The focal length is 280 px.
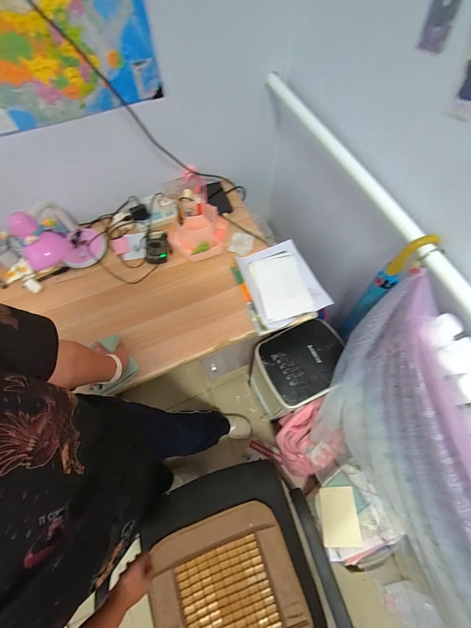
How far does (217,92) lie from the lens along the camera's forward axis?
0.76 metres

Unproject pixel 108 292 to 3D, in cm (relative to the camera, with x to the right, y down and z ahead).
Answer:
(-39.1, -6.8, 85.2)

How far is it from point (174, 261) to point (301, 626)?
1095 mm

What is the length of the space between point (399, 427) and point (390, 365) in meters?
0.21

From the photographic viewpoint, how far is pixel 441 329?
0.58m

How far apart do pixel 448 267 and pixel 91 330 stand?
0.89m

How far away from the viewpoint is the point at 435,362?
56.8 centimetres

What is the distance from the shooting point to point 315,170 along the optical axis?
3.416 ft

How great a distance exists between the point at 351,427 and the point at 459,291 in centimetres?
66.4

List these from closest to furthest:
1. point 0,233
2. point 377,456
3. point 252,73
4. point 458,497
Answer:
point 458,497
point 252,73
point 0,233
point 377,456

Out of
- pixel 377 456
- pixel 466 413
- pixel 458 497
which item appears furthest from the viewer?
pixel 377 456

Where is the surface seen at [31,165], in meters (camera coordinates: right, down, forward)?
(-0.547, -0.398, 0.744)

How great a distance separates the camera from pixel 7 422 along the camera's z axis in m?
0.22

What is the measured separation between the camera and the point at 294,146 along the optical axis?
97.3cm

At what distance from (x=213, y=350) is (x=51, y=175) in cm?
67.7

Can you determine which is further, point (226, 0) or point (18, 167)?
point (18, 167)

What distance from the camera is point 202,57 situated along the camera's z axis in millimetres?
641

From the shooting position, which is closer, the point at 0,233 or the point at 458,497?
the point at 458,497

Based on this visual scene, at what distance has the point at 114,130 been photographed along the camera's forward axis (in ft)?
2.37

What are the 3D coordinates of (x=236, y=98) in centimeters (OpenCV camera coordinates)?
(0.4, -62.2, 80.0)

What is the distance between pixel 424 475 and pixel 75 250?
1208 mm

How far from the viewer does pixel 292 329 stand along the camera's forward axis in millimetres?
952

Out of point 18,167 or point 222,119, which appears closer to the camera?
point 18,167
